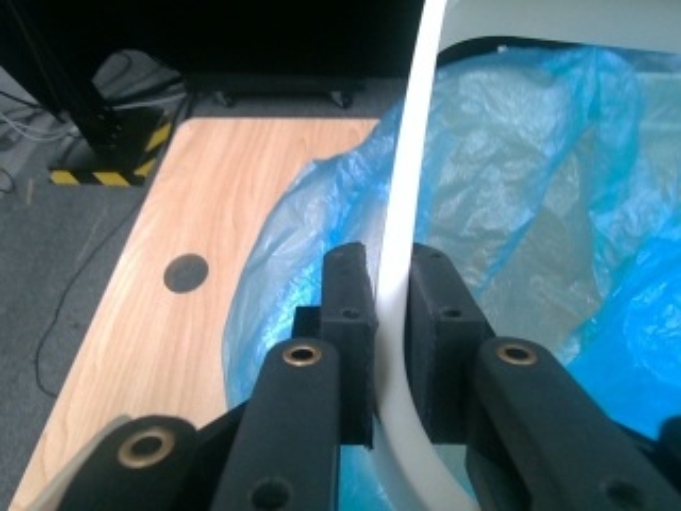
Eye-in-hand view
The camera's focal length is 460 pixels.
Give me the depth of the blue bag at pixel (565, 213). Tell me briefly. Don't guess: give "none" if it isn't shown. 18.5 centimeters.
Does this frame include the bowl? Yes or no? No.
